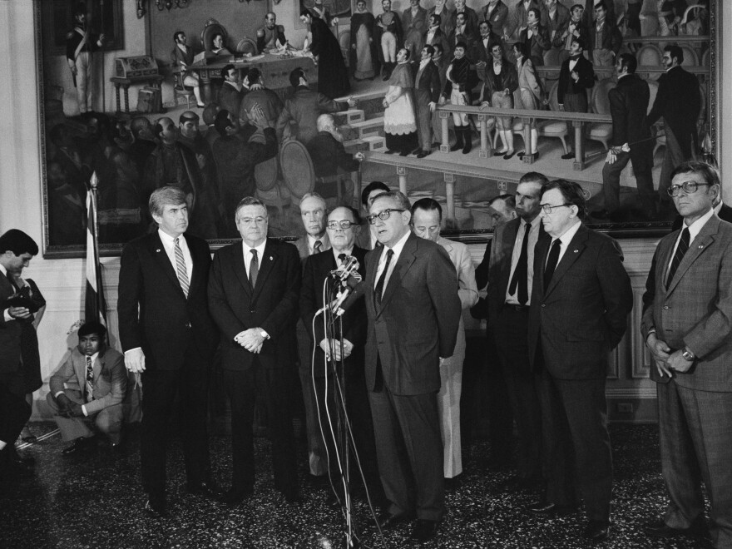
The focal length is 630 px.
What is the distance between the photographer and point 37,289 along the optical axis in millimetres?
4754

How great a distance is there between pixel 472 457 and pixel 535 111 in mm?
2779

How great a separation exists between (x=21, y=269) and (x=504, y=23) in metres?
4.19

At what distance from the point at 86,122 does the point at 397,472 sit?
468 centimetres

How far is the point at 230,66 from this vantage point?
18.7 feet

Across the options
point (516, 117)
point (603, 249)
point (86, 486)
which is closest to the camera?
point (603, 249)

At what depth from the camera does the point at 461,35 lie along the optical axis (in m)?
5.24

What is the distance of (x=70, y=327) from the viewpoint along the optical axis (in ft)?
19.9

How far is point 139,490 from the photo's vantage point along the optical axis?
3904 millimetres

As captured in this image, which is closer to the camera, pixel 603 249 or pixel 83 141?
pixel 603 249

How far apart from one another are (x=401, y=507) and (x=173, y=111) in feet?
13.9

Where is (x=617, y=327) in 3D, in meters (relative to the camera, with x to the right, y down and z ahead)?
(1.18, 0.25, 2.98)

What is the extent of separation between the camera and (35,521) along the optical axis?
3.49 meters

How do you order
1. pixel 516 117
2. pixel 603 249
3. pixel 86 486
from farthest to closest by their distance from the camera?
pixel 516 117 → pixel 86 486 → pixel 603 249

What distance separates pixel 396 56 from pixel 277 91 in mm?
1091

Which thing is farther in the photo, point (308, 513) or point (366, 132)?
point (366, 132)

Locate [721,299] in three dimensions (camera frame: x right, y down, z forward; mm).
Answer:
(1530, 106, 2721)

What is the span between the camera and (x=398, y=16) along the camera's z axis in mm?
5344

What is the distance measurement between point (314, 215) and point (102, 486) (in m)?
2.19

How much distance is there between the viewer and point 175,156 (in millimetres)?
5816

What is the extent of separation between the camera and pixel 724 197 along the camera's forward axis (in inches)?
195

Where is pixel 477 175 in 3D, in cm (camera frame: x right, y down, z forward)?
(93, -82, 525)

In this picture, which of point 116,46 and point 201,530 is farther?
point 116,46
